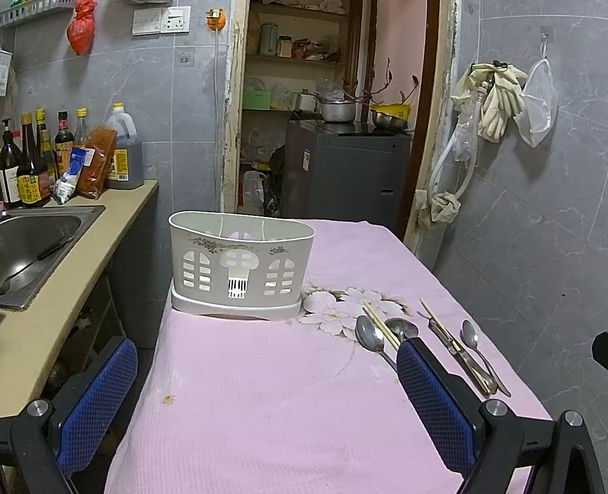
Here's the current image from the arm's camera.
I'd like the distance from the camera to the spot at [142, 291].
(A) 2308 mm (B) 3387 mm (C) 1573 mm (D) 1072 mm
(D) 1072 mm
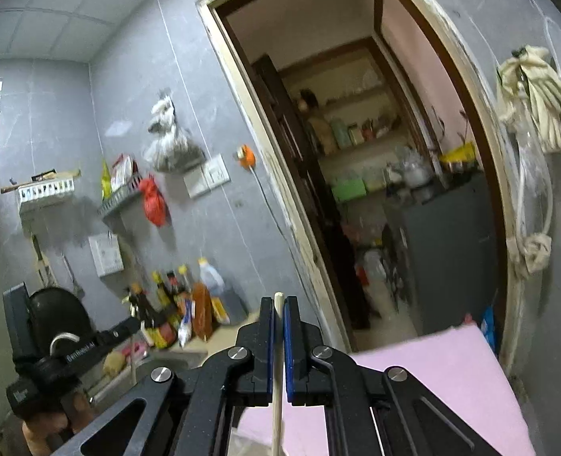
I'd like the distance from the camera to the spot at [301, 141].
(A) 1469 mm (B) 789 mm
(A) 1469 mm
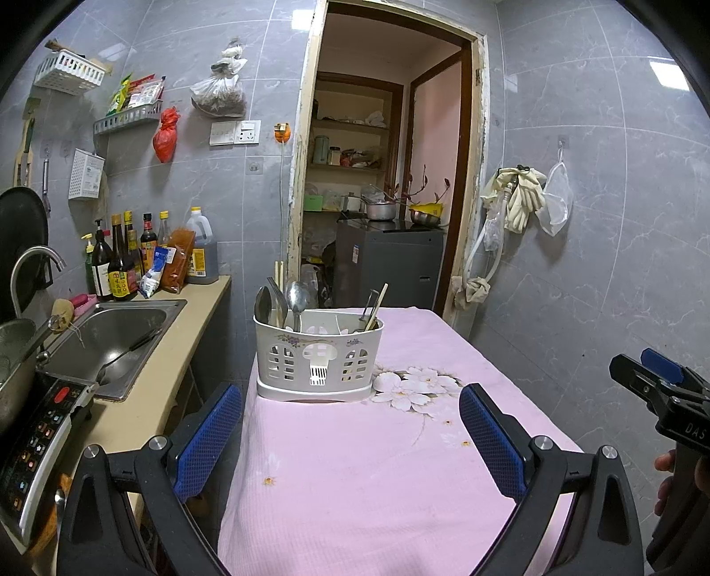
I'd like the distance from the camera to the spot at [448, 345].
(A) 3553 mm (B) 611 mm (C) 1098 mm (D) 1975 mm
(B) 611 mm
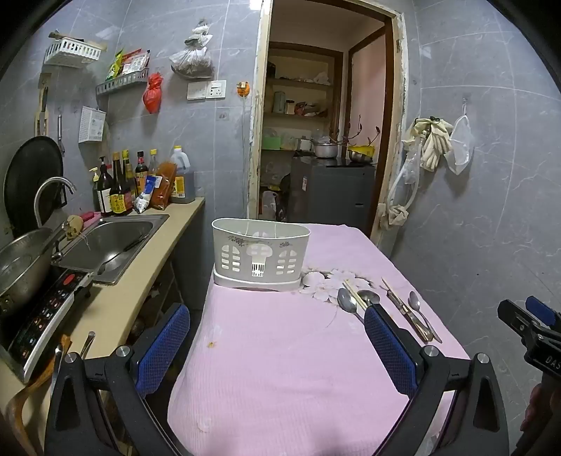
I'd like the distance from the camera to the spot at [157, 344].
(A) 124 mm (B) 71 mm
(B) 71 mm
